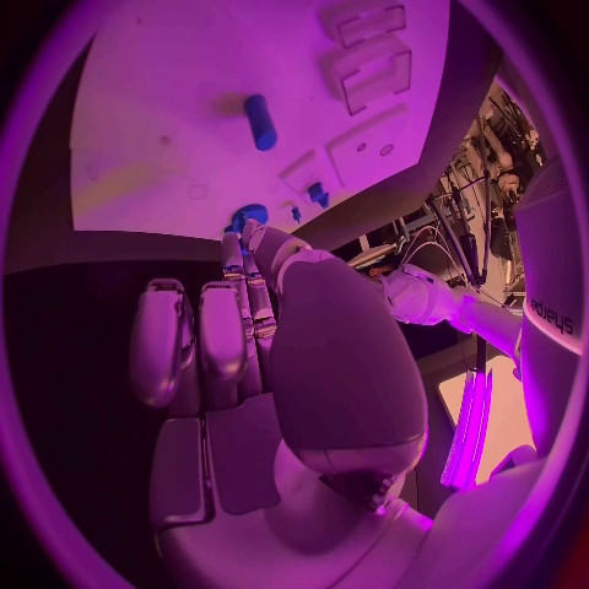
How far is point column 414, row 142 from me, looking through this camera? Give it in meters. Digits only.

0.181

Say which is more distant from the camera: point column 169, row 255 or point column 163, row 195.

point column 169, row 255

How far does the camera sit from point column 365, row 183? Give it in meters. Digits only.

0.268

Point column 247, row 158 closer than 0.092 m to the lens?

no

